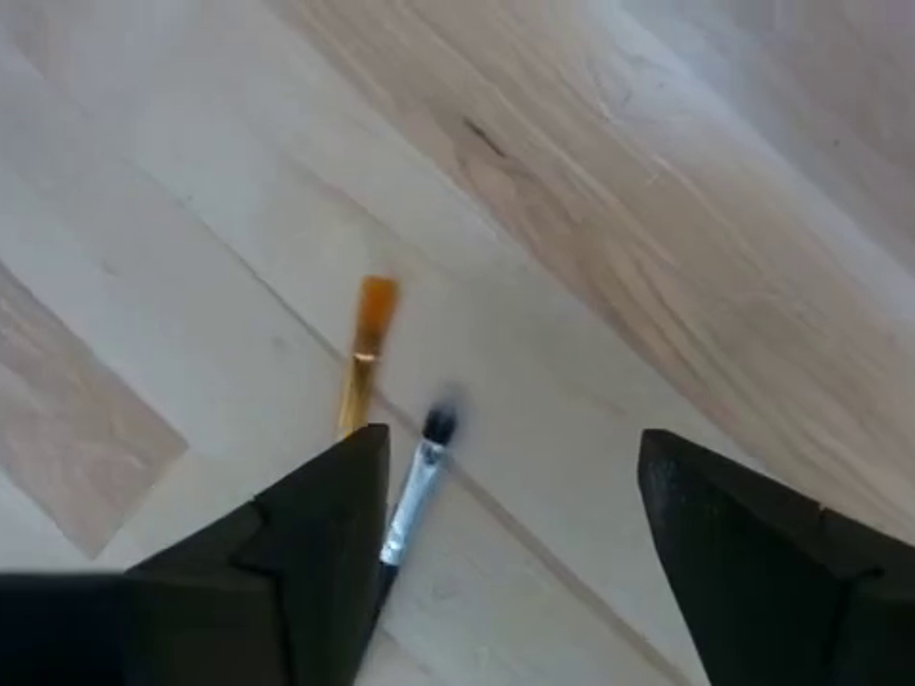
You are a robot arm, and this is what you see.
Depth aside, aligning with the brush seen at [380, 292] needs a move of 2.8 centimeters left and 2.0 centimeters up.
Along the tool axis, the brush seen at [380, 292] sits beyond the tool tip by 3.3 centimeters.
